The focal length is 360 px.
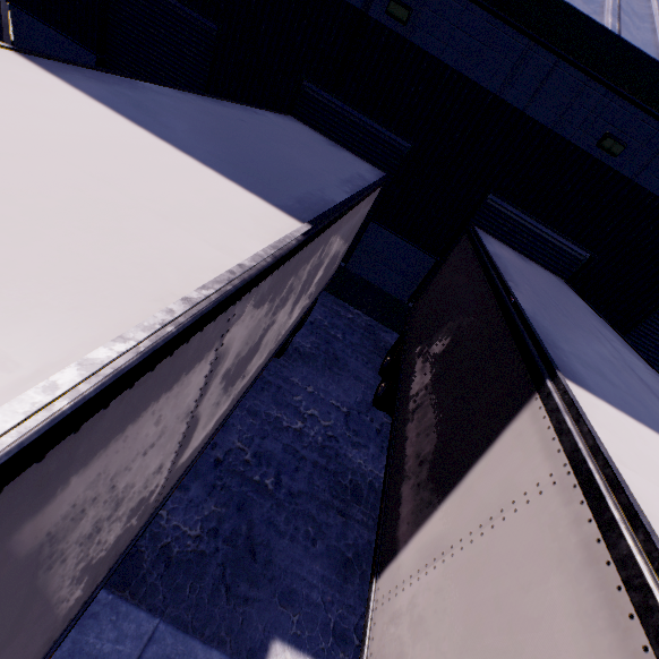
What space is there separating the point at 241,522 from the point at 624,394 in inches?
190

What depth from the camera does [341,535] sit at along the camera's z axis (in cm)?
553

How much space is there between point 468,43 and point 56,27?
9944mm

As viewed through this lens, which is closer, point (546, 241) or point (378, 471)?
point (378, 471)

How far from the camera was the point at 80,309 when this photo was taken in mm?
1185

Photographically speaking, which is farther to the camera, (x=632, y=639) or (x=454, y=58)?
(x=454, y=58)

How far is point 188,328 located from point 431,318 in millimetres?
6490

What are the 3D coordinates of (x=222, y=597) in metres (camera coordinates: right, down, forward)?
(-1.28, 3.21, 4.25)

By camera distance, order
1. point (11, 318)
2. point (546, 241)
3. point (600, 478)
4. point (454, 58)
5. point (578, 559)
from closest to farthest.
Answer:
point (11, 318)
point (578, 559)
point (600, 478)
point (454, 58)
point (546, 241)

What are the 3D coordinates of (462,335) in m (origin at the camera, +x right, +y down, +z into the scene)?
(1.96, 0.10, 5.31)

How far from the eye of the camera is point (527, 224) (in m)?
8.75

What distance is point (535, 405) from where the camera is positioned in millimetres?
2939

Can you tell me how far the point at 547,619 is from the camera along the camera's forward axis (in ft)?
6.16

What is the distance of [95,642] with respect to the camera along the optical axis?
10.4 feet

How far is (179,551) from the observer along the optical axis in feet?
14.5

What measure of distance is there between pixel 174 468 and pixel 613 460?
10.5ft

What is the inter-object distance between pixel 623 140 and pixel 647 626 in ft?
29.5

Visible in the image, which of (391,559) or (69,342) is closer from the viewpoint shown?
(69,342)

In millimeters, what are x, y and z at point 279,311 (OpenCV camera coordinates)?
(-537, -182, 3885)

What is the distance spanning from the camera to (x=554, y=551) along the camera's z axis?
81.1 inches

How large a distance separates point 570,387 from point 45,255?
336cm

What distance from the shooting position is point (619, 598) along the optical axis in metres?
1.63

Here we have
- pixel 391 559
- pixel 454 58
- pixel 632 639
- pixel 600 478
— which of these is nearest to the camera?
pixel 632 639
